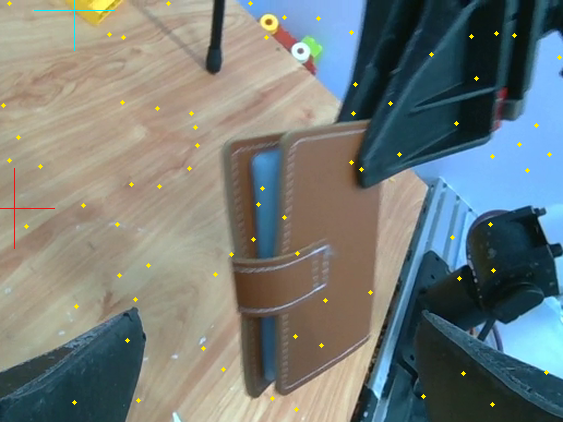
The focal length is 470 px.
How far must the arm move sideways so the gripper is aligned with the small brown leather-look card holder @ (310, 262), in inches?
Right: 0.4 inches.
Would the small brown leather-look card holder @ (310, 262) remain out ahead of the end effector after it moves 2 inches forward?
No.
